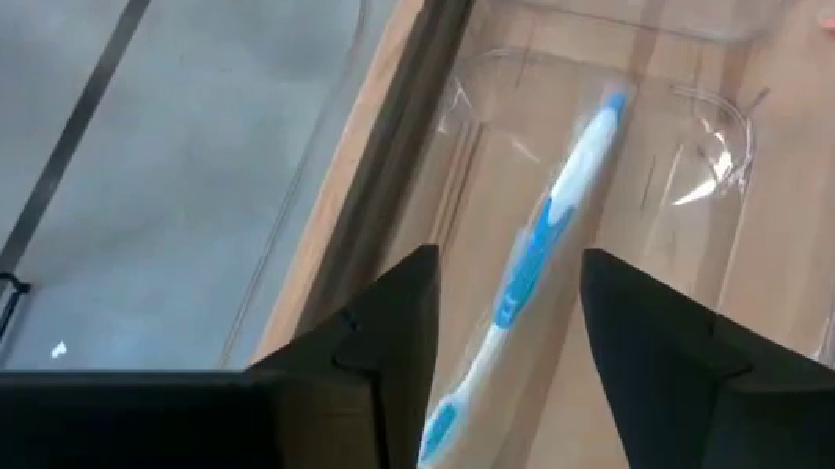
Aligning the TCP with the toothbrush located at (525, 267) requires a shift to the right.
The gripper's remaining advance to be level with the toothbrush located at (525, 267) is 116 millimetres.
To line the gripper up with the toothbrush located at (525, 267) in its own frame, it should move 16 millimetres to the right and 60 millimetres down.
